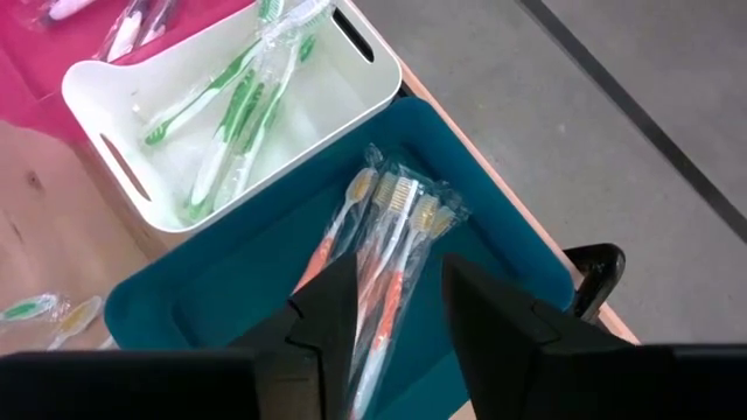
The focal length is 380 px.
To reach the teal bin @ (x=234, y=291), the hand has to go left.
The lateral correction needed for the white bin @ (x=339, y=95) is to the left.
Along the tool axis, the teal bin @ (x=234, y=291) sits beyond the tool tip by 157 mm.
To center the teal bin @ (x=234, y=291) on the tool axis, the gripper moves 117 mm to the left and 107 mm down.
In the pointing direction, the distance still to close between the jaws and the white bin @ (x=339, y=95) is 260 mm.
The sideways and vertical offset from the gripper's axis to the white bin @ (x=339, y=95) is 41 mm to the left and 31 mm up.
